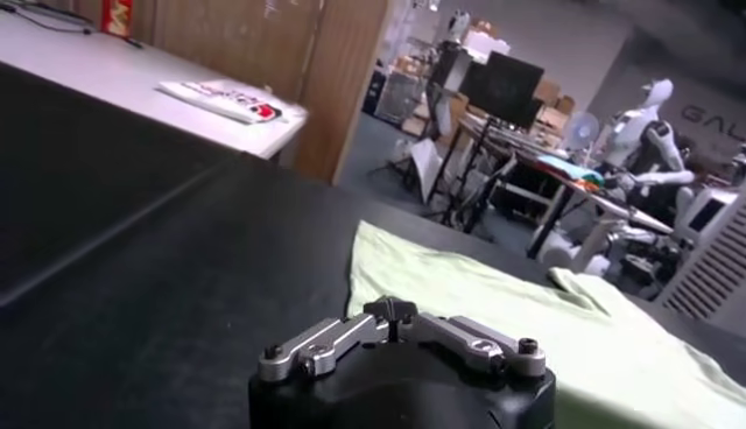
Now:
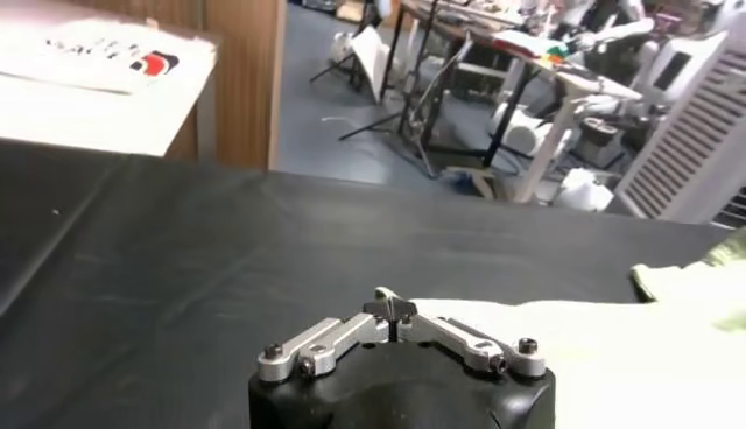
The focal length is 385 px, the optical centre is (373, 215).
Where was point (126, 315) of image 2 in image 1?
[231, 222]
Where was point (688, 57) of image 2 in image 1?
[721, 205]
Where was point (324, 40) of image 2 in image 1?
[387, 144]
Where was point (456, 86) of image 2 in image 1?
[501, 204]
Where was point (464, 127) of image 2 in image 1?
[503, 240]
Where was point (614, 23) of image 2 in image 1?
[656, 171]
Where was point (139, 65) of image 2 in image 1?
[255, 109]
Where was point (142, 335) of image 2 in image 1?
[239, 233]
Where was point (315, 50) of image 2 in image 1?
[377, 150]
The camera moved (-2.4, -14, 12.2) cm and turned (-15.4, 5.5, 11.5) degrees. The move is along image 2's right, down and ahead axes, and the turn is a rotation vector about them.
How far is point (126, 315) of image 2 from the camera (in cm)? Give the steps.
In image 1: (231, 222)
Lens distortion: small
Corrected for the turn = (231, 222) rotated by (15.4, -5.5, -11.5) degrees = (178, 150)
Disparity in y = 150 - 315 = -165 px
Pixels from centre = 150 - 215 = -65 px
Depth = (focal length * move down - pixels from centre * move ahead) / disparity = (385 * (-14) - (-65) * 12.2) / (-165) = (-5390 - (-793)) / (-165) = -4597 / (-165) = 27.9 cm
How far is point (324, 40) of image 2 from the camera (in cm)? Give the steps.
In image 1: (387, 144)
Lens distortion: small
Corrected for the turn = (387, 144) rotated by (15.4, -5.5, -11.5) degrees = (323, 31)
Disparity in y = 31 - 40 = -9 px, too small to triangulate
Depth by eye: about 425.3 cm
